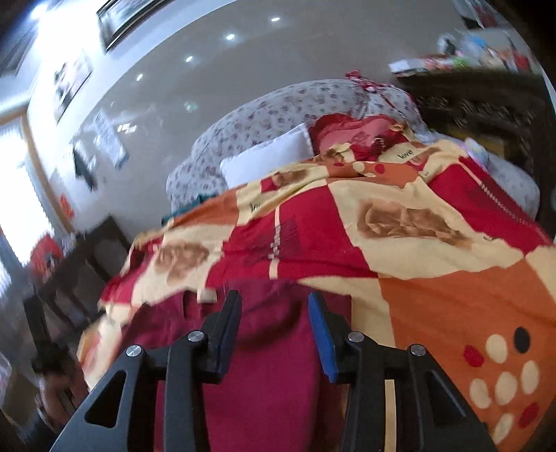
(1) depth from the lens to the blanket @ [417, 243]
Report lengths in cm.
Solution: 23.9 cm
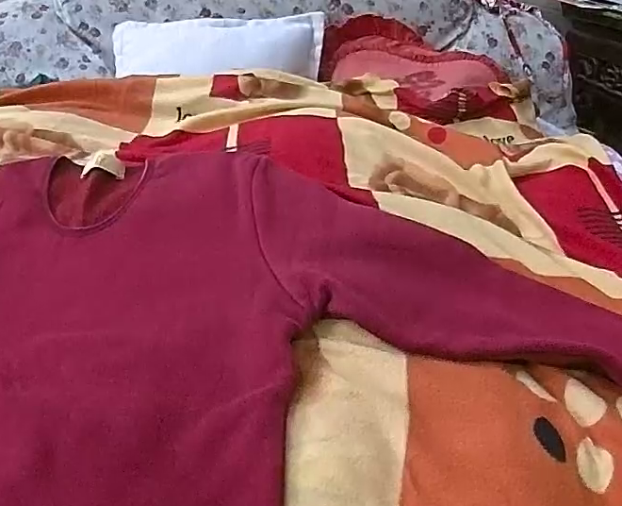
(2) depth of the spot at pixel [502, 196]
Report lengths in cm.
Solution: 65.6 cm
